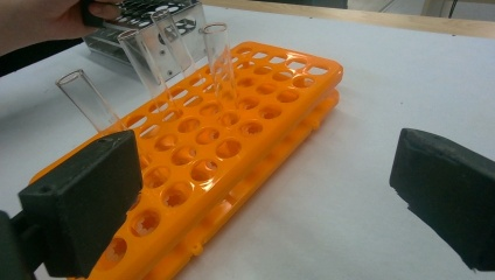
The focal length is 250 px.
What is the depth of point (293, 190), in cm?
19.7
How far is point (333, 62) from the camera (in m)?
0.23
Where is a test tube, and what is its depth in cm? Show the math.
Position in the image: (75, 84)
Opposite edges: (82, 111), (101, 96)
Size in the image = sqrt((101 - 82)^2 + (111 - 96)^2) = 24 px
True size: about 1.4 cm
Distance = focal length * true size / size in the image = 250 * 1.4 / 24 = 14.6 cm
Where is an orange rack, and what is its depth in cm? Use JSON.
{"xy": [214, 149], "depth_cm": 17.4}
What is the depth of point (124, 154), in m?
0.08
